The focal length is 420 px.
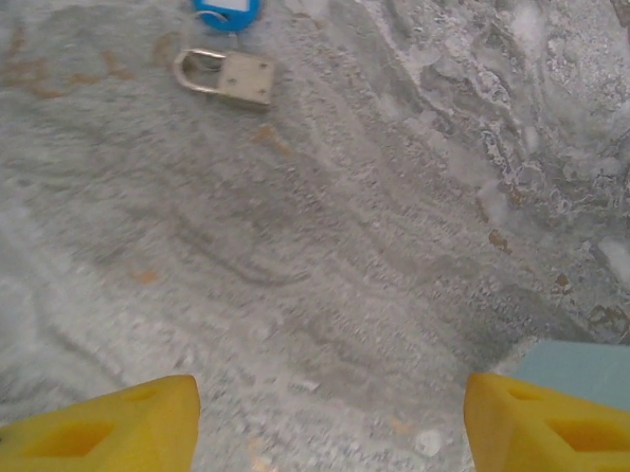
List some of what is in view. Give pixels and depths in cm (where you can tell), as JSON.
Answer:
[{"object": "box", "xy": [605, 361]}, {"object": "blue key tag", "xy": [226, 2]}, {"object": "small padlock", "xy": [226, 75], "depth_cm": 14.0}]

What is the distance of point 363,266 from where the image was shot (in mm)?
153

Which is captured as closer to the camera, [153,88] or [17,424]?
[17,424]

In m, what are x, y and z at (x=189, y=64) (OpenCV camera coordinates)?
(-0.043, -0.059, 0.144)

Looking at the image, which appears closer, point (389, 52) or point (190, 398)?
point (190, 398)

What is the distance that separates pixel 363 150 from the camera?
0.155 m

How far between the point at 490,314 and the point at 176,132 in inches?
5.33

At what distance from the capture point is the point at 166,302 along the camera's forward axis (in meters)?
0.139

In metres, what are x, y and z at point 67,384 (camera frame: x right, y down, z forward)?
(-0.079, 0.047, 0.132)

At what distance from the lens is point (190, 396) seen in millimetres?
89

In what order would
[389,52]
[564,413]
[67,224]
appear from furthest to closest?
1. [389,52]
2. [67,224]
3. [564,413]

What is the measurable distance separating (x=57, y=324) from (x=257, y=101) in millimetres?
97

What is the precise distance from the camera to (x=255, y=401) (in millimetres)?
143

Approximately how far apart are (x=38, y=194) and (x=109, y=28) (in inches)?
2.34

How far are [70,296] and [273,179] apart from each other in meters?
0.076

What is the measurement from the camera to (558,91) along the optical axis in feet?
0.565

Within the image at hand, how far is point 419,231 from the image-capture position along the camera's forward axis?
157 millimetres

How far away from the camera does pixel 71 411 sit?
0.074 metres
